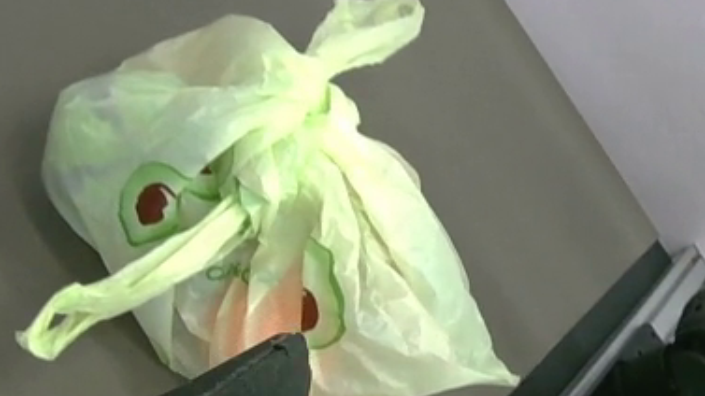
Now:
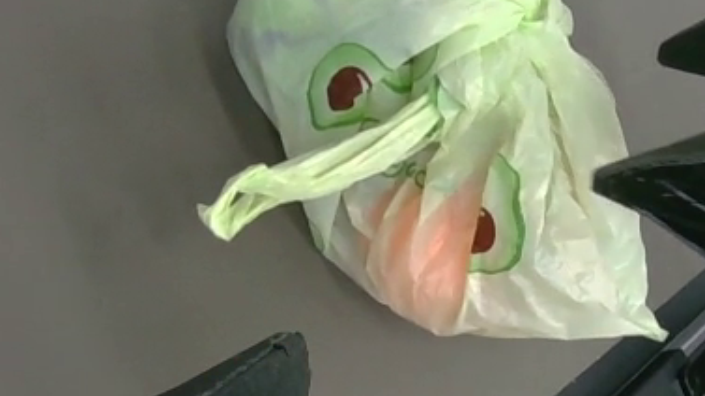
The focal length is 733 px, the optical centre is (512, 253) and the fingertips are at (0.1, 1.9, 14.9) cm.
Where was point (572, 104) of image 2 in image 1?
[368, 180]
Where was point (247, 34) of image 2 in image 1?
[57, 173]
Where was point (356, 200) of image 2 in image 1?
[189, 308]
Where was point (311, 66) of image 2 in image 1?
[118, 190]
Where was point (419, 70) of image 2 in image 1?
[221, 176]
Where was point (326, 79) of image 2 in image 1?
[133, 199]
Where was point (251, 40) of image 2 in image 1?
[60, 177]
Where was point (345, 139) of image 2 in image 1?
[156, 247]
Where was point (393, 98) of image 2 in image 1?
[202, 205]
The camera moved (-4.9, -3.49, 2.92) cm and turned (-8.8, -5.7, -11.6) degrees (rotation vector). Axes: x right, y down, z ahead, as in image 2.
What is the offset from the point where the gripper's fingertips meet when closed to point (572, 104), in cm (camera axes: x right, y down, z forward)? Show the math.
Same point in image 1: (368, 180)
Lens distortion: small
Without the rotation = (368, 180) rotated by (8.8, 5.7, 11.6) degrees = (468, 45)
Parallax in x = 468 - 572 = -104 px
Pixels from centre = 468 - 512 = -44 px
Depth = (focal length * move right - pixels from centre * move ahead) / parallax = (733 * (-4.9) - (-44) * 2.92) / (-104) = (-3591.7 - (-128.48)) / (-104) = -3463.22 / (-104) = 33.3 cm
Right of the camera = (x - centre x) * depth / focal length = (572 - 512) * 33.3 / 733 = 2.7 cm
Down from the camera = (y - centre y) * depth / focal length = (104 - 253) * 33.3 / 733 = -6.8 cm
Offset = (right, down, depth) - fingertips = (2.7, -6.8, 33.3) - (0.1, 1.9, 14.9) = (2.6, -8.7, 18.4) cm
Between the fingers? no
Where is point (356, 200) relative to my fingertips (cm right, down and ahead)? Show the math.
Same point in image 1: (189, 308)
Lens distortion: small
Without the rotation = (189, 308) rotated by (8.8, 5.7, 11.6) degrees = (277, 139)
Parallax in x = 277 - 356 = -79 px
Pixels from centre = 277 - 512 = -235 px
Depth = (focal length * move right - pixels from centre * move ahead) / parallax = (733 * (-4.9) - (-235) * 2.92) / (-79) = (-3591.7 - (-686.2)) / (-79) = -2905.5 / (-79) = 36.8 cm
Right of the camera = (x - centre x) * depth / focal length = (356 - 512) * 36.8 / 733 = -7.8 cm
Down from the camera = (y - centre y) * depth / focal length = (200 - 253) * 36.8 / 733 = -2.7 cm
Offset = (right, down, depth) - fingertips = (-7.8, -2.7, 36.8) - (0.1, 1.9, 14.9) = (-7.9, -4.6, 21.9) cm
Between the fingers? no
